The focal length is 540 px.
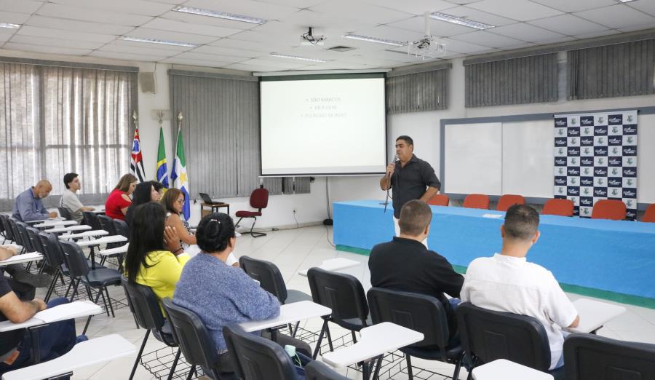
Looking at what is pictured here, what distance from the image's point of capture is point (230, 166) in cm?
1030

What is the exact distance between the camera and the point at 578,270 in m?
5.43

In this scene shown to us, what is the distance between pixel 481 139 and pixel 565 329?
6.64 metres

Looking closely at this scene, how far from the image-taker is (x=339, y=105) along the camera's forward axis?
400 inches

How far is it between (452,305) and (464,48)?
6.23m

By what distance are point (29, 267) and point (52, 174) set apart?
7.88 ft

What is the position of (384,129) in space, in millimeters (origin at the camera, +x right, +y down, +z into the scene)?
(1067, -1135, 10094)

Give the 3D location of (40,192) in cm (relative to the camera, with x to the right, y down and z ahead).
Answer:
(-374, 3, 705)

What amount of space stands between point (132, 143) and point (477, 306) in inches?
312

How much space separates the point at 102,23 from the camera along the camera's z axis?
645cm

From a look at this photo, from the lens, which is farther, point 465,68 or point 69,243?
point 465,68

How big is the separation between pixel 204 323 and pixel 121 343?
38 centimetres

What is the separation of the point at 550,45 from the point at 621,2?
2.23 meters

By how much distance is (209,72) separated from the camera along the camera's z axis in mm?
9922

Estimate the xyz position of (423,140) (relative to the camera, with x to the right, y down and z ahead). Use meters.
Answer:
(1.74, -0.89, 9.84)

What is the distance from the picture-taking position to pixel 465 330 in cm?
253

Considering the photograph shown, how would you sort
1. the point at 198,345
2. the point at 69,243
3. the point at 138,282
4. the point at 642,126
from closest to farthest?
the point at 198,345
the point at 138,282
the point at 69,243
the point at 642,126

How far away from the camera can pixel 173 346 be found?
308cm

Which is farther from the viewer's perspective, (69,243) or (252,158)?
(252,158)

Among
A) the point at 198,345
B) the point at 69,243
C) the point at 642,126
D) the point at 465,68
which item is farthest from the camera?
the point at 465,68

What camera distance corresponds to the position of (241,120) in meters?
10.4

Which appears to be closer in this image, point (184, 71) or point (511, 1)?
point (511, 1)

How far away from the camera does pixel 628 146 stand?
7.20 meters
